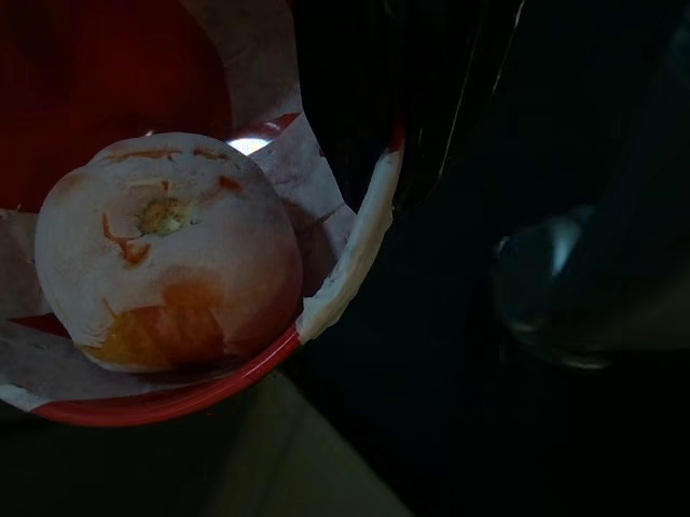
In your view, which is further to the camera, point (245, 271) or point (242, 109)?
point (242, 109)

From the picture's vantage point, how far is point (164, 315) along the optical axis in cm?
9.6

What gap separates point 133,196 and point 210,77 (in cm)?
6.7

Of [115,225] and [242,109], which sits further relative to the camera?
[242,109]

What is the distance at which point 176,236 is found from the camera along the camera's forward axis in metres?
0.095

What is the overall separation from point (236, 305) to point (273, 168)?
58 millimetres

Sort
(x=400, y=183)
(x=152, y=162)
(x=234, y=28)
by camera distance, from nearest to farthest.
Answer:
(x=400, y=183) → (x=152, y=162) → (x=234, y=28)

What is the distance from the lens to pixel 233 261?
0.314 ft

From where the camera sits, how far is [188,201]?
100 mm

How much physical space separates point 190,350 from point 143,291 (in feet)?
0.055

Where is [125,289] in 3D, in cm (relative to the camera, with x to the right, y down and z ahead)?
(-4.9, 0.8, 9.8)

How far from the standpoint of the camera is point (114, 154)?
0.355ft

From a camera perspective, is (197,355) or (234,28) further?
(234,28)

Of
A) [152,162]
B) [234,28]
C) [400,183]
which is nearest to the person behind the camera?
[400,183]

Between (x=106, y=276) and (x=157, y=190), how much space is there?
2.3 cm

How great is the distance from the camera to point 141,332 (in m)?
0.097

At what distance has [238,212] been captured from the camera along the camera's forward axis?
10.1 centimetres

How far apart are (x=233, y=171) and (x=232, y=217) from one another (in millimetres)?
14

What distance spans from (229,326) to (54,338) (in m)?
0.054

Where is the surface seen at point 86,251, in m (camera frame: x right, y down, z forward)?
(-0.059, 0.000, 0.100)

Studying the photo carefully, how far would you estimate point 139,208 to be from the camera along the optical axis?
99 millimetres

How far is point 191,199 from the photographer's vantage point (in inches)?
3.93

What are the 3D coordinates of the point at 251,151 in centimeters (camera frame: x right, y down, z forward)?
(-3.1, -3.4, 14.4)
